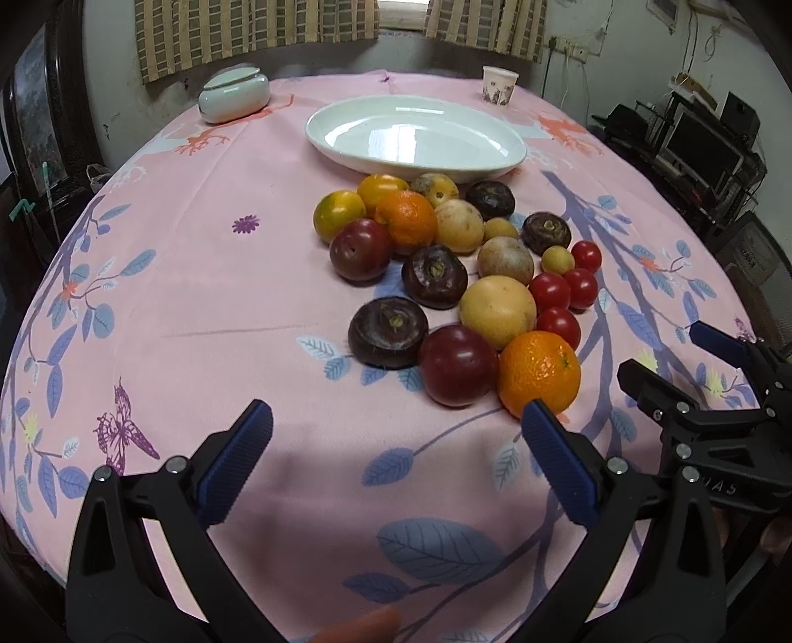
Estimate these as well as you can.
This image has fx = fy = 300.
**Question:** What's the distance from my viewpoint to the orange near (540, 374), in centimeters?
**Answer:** Roughly 12.7 cm.

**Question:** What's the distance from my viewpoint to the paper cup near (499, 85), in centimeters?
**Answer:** Roughly 43.8 cm.

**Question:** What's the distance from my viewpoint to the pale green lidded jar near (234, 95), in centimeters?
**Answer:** Roughly 36.1 cm.

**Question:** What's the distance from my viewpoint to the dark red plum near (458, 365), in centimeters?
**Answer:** Roughly 13.4 cm.

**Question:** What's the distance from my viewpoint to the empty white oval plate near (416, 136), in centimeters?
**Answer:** Roughly 33.7 cm.

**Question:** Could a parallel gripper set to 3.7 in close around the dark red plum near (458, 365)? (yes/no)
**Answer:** Yes.

